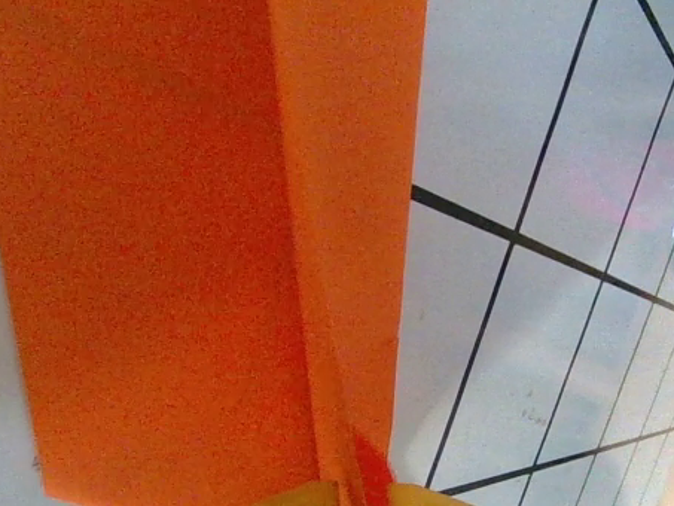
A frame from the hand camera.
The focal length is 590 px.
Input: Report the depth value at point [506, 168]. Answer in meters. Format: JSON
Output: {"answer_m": 0.187}
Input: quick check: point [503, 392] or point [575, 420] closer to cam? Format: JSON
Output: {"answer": "point [503, 392]"}
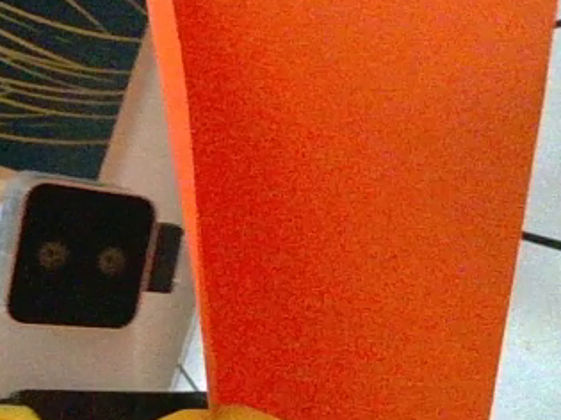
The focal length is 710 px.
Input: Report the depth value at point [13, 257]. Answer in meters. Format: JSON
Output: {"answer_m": 0.184}
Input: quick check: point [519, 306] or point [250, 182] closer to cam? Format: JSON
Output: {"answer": "point [250, 182]"}
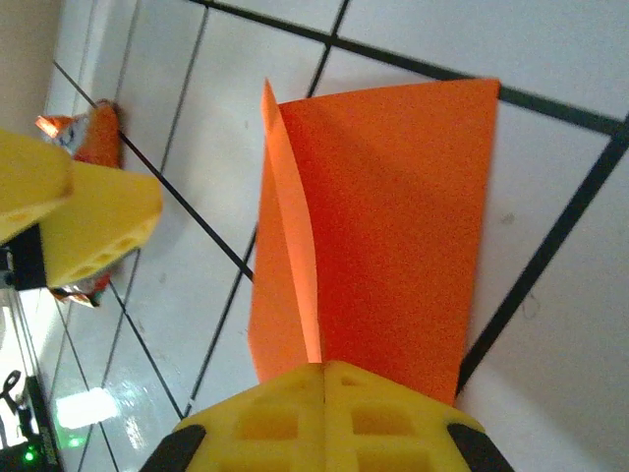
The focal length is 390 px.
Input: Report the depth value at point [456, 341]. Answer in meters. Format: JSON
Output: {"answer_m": 0.108}
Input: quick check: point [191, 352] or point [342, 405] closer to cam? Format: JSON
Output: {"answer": "point [342, 405]"}
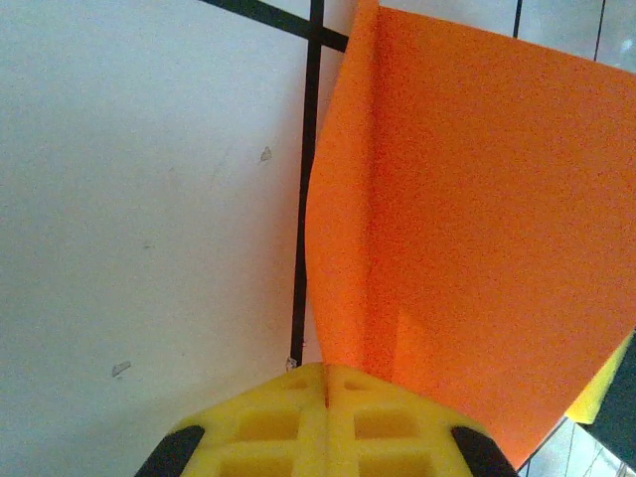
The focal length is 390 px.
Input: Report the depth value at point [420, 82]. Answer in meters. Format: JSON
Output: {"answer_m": 0.089}
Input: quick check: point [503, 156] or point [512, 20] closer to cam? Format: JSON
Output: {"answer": "point [503, 156]"}
